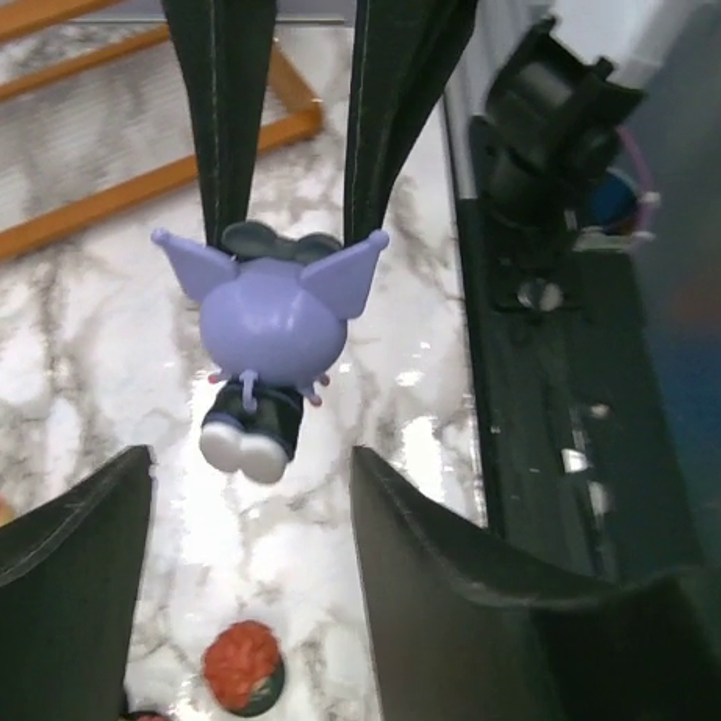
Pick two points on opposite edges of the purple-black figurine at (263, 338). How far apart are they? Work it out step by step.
Real span ≈ 5.9 cm
Edge pixels: (255, 480), (271, 228)
Span in pixels = √((271 − 255)² + (480 − 228)²) = 253 px
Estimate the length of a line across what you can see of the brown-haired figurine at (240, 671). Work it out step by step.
Real span ≈ 4.1 cm
Edge pixels: (209, 687), (279, 652)
Span in pixels = √((279 − 209)² + (687 − 652)²) = 78 px
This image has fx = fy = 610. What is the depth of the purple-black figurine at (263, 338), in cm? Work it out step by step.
Depth = focal length × real span / span in pixels = 610 × 5.9 / 253 = 14.2 cm
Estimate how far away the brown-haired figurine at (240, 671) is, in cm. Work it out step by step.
Depth = focal length × real span / span in pixels = 610 × 4.1 / 78 = 32.1 cm
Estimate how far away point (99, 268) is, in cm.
49.4
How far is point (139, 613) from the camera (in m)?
0.384
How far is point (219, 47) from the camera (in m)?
0.123
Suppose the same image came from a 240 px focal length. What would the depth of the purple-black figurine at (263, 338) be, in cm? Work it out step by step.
Depth = focal length × real span / span in pixels = 240 × 5.9 / 253 = 5.6 cm
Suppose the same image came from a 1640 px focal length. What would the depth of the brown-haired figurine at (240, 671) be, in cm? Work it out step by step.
Depth = focal length × real span / span in pixels = 1640 × 4.1 / 78 = 86.2 cm
